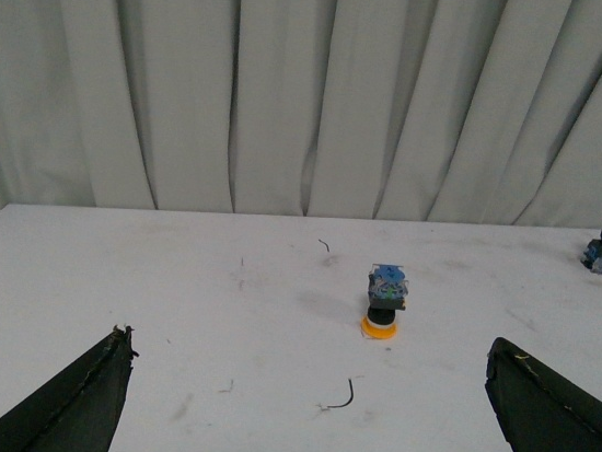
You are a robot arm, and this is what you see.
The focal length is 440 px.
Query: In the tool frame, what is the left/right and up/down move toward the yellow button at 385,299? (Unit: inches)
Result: Right: 4.5 in, down: 8.0 in.
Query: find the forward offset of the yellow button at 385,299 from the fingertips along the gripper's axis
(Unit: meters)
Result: 0.277 m.
